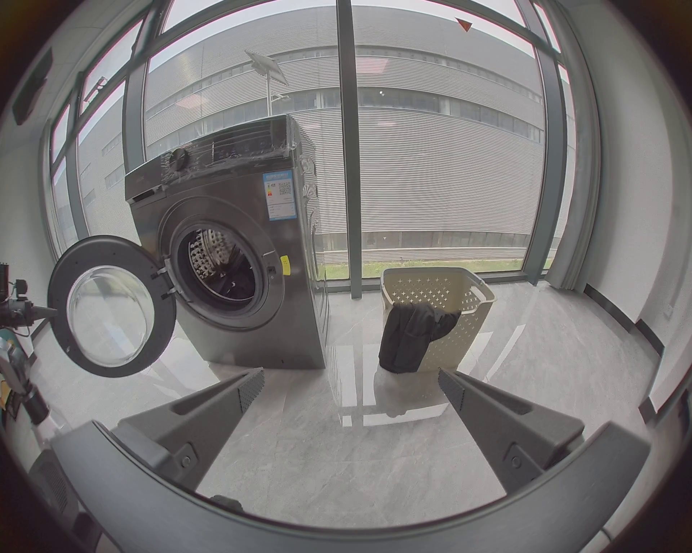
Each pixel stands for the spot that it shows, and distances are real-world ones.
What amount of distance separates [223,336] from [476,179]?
5.024 ft

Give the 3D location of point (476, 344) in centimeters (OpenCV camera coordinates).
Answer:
(62.1, 32.6, 75.6)

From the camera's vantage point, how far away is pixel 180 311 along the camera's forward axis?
561 mm

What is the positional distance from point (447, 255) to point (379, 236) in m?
0.50

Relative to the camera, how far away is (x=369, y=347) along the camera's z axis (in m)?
0.81

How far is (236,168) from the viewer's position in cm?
35.1

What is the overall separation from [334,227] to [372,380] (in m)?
0.80

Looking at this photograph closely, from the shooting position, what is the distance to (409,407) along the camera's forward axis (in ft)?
1.82

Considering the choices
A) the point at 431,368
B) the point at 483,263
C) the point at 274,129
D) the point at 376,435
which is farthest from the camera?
the point at 483,263

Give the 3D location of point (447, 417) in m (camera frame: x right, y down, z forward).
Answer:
(0.345, 0.484, 0.497)

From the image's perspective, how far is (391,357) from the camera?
566mm

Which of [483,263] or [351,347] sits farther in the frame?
[483,263]

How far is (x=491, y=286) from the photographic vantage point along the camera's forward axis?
1175 millimetres

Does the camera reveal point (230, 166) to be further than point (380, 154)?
No

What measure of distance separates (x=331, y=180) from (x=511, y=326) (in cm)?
127.6

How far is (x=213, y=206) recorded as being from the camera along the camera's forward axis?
396mm

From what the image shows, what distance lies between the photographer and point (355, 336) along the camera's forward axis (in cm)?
87.9

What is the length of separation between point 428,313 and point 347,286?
2.496ft

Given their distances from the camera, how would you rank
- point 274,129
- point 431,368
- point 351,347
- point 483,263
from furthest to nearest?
point 483,263 > point 351,347 > point 431,368 > point 274,129

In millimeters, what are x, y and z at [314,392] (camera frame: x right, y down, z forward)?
(-118, 435, 628)

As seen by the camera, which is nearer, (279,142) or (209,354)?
(279,142)

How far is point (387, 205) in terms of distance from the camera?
100.2 centimetres

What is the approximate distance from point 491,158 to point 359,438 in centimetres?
155.7
